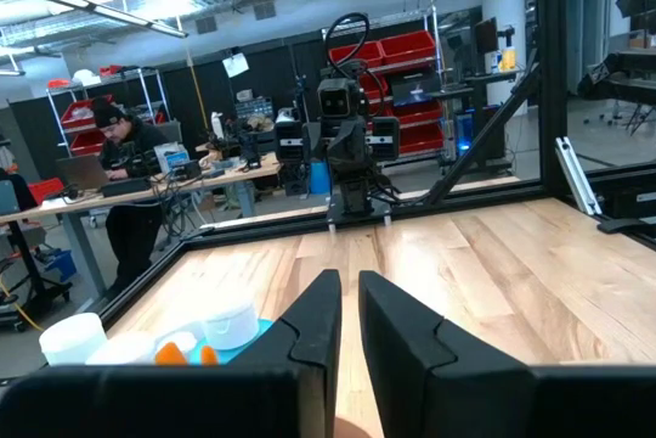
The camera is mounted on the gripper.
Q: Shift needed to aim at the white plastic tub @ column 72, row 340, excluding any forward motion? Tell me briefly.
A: Adjust 13 cm to the left and 7 cm down.
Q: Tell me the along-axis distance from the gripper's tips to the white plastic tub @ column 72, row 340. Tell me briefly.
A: Close to 6 cm.
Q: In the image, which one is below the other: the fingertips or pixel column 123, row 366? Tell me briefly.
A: Pixel column 123, row 366 appears below the fingertips in the image.
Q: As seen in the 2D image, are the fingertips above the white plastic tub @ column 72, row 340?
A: Yes.
